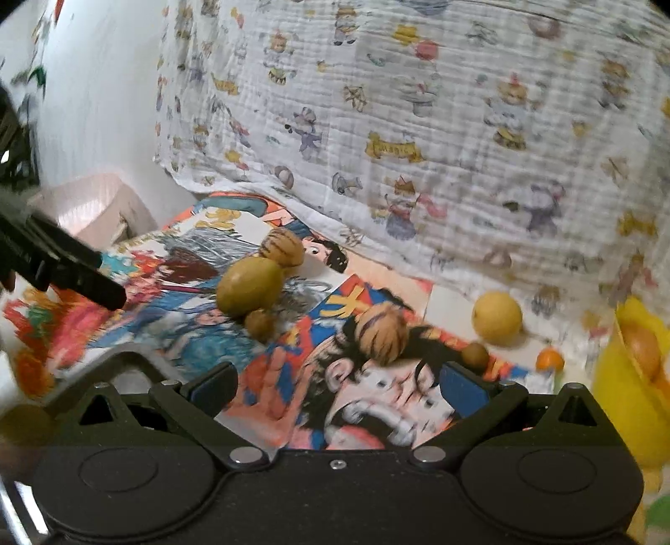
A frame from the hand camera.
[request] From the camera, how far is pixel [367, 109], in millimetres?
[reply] 330 mm
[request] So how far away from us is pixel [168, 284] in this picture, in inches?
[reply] 12.3 in
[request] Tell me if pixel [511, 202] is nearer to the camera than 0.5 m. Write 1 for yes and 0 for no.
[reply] 1
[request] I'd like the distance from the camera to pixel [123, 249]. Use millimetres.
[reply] 331 mm
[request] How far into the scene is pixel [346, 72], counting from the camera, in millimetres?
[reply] 317 mm
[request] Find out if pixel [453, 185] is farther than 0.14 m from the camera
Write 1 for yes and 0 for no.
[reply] 1
